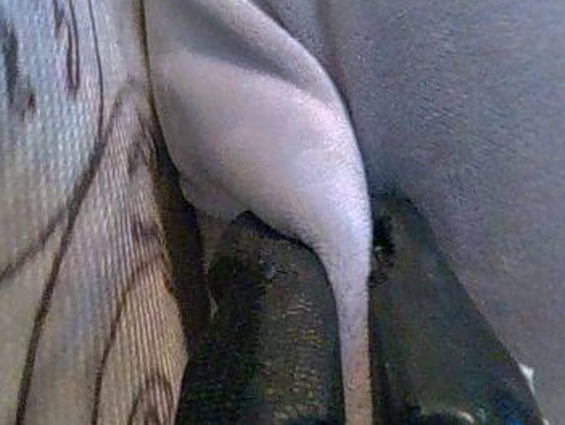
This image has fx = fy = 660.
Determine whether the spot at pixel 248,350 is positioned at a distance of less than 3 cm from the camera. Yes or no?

No.

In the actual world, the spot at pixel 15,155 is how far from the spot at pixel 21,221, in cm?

0.9 cm.

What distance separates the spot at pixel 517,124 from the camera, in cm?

8.9 cm.

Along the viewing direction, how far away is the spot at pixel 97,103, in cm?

10.2 cm.

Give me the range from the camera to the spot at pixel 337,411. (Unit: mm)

66 mm.

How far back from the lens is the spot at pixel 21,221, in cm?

8.6 cm.

